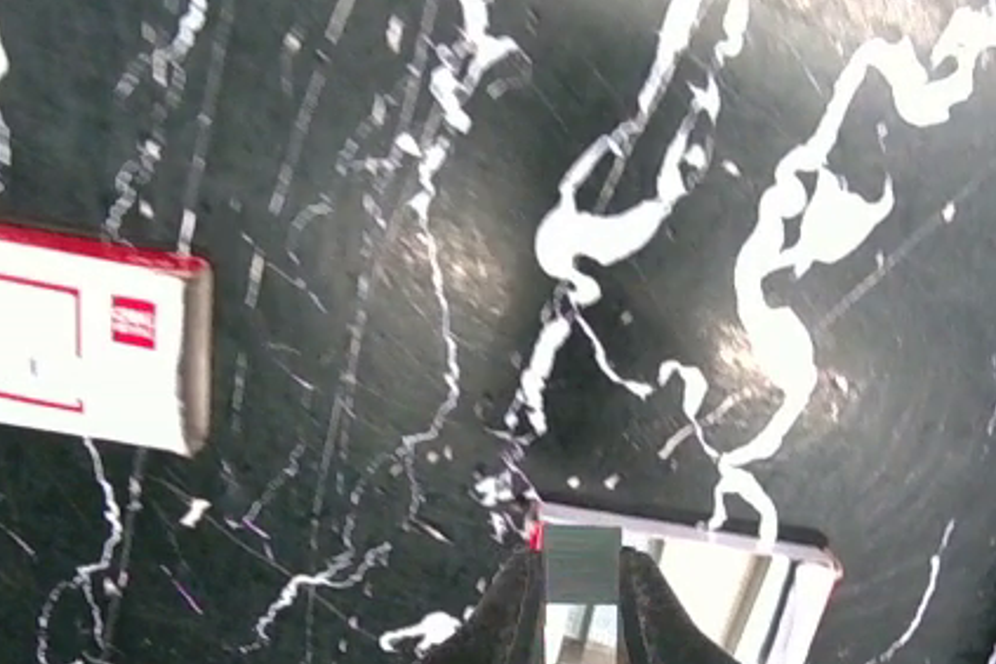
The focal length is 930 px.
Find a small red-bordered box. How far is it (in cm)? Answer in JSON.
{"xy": [12, 326], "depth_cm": 18.1}
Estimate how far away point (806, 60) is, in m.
0.169
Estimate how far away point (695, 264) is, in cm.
18.6
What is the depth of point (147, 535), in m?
0.215
